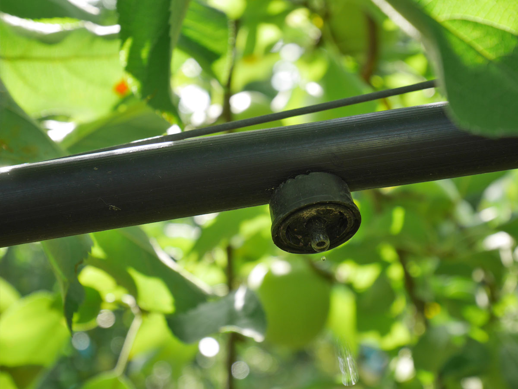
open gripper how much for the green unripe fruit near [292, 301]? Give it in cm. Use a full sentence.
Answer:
In reality, the green unripe fruit near [292, 301] is 5.1 cm wide.
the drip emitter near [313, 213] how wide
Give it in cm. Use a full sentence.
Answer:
The drip emitter near [313, 213] is roughly 2.4 cm across.
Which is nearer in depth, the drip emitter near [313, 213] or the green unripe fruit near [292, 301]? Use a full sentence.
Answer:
The drip emitter near [313, 213] and the green unripe fruit near [292, 301] differ in depth, and the closer of them is the drip emitter.
